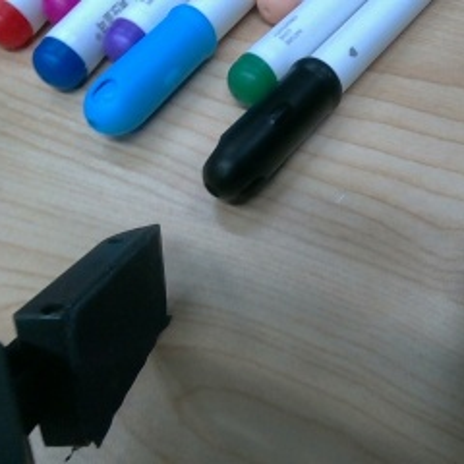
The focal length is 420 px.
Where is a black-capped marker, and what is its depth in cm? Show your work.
Pixel: (277, 122)
Edge pixels: (290, 69), (333, 109)
Apparent size = √((333 - 290)² + (109 - 69)²) = 59 px
True size ≈ 1.6 cm
Depth = focal length × true size / apparent size = 420 × 1.6 / 59 = 11.4 cm
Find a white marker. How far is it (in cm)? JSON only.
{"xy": [316, 20], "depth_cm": 12.8}
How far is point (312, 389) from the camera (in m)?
0.09
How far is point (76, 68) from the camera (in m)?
0.13
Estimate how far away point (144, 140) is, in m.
0.13
